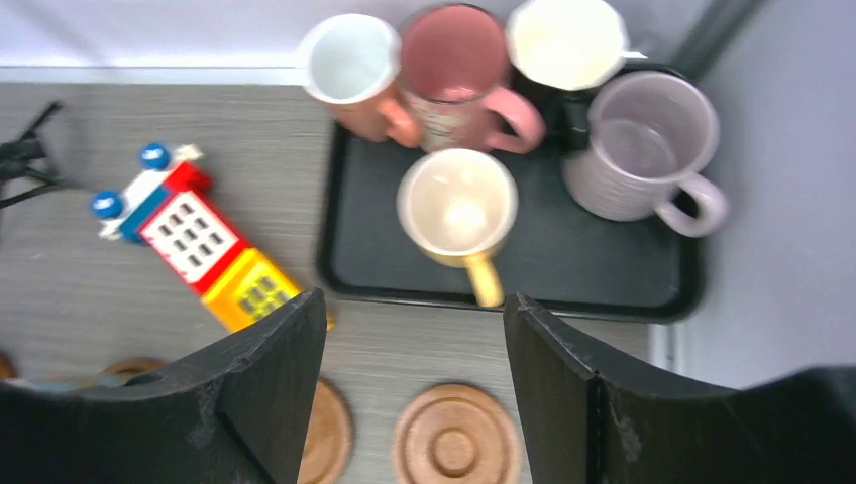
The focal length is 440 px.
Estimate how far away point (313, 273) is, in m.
0.420
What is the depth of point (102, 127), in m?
0.498
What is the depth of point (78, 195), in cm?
48.1
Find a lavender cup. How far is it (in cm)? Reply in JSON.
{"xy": [642, 147], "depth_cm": 40.1}
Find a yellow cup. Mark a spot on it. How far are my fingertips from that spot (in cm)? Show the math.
Where the fingertips would meet: at (413, 300), depth ~ 14.9 cm
Yellow cup: at (459, 212), depth ~ 33.9 cm
Forward = object depth - fingertip depth = 33.9 - 14.9 = 19.0 cm
Right of the fingertips ~ 3.2 cm
Down from the fingertips ~ -4.5 cm
Total distance = sqrt(forward**2 + right**2 + down**2) = sqrt(19.0**2 + 3.2**2 + (-4.5)**2) = 19.8 cm
